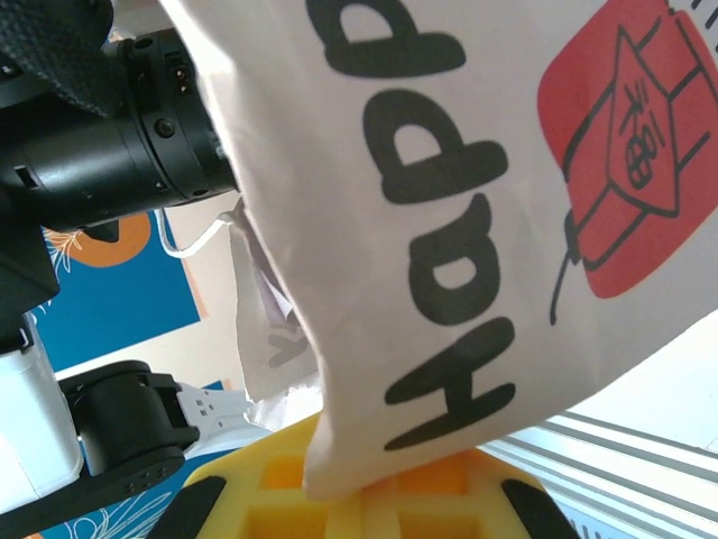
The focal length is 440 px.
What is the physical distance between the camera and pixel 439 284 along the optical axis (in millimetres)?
61

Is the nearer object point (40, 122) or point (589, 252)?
point (589, 252)

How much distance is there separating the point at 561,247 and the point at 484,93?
27 mm

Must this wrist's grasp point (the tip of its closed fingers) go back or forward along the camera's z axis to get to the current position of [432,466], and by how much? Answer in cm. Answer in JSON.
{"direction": "back", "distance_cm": 2.6}

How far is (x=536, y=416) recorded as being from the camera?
0.235ft

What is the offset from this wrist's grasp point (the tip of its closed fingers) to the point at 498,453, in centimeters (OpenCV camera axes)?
(14.1, 15.0, 34.6)

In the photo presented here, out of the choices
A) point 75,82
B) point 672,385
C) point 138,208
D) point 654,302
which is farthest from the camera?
point 672,385

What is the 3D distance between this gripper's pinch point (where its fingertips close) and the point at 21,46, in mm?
115

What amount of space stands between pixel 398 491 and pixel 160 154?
0.392 feet

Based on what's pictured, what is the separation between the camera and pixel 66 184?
0.441 ft

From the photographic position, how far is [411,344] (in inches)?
2.41

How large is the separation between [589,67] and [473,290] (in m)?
0.046

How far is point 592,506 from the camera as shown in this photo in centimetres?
35.8

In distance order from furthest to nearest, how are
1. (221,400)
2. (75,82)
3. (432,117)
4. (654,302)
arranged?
(221,400)
(75,82)
(654,302)
(432,117)

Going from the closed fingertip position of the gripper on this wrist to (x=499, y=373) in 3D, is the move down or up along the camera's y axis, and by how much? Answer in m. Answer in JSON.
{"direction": "up", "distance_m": 0.018}

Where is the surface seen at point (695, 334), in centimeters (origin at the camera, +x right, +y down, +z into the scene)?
(20.0, 3.8, 25.7)

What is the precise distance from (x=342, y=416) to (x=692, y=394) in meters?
0.300

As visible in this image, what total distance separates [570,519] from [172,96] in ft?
1.456

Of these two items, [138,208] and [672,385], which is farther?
[672,385]

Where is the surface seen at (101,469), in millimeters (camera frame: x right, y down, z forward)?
(-177, 139, 303)

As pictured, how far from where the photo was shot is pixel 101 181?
13.6cm

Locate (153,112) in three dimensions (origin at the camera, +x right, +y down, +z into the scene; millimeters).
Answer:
(-60, -46, 129)

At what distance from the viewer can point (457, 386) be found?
0.064 m

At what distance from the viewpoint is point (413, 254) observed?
0.060 m

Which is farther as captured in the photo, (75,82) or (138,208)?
(138,208)

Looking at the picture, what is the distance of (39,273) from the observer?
0.143 meters

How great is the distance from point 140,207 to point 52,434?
18.1 centimetres
